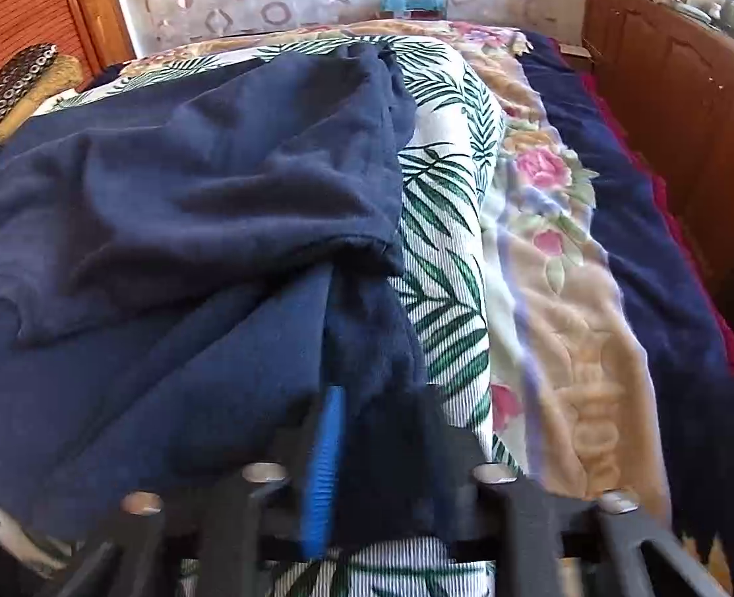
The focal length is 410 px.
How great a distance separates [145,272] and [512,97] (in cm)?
87.7

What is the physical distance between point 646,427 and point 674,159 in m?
1.17

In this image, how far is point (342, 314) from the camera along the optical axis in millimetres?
133

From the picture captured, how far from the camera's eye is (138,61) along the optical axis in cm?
112.5

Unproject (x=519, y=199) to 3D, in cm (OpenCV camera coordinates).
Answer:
(23.2, -15.1, 58.1)

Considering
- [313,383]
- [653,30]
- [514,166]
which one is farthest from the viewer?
[653,30]

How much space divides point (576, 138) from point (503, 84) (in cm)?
25.0

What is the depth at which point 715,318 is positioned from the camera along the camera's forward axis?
0.42 m

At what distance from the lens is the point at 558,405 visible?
1.283ft

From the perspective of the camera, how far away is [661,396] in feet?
1.24

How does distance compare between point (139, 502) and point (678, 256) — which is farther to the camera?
point (678, 256)

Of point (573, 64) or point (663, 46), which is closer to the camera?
point (663, 46)

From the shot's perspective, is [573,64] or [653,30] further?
[573,64]

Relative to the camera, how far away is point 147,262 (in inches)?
5.51

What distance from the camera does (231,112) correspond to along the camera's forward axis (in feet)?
0.61

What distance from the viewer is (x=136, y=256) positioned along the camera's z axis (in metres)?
0.14

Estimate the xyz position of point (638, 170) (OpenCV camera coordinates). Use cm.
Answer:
(50.4, -23.9, 61.1)

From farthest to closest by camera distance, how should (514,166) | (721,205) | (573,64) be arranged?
(573,64) > (721,205) > (514,166)

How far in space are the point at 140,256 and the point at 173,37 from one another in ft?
7.64

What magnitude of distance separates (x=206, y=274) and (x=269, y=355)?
0.139 feet

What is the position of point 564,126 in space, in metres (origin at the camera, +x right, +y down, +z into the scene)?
(0.400, -0.350, 0.710)

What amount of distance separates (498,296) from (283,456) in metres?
0.45

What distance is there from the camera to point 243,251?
13.4cm
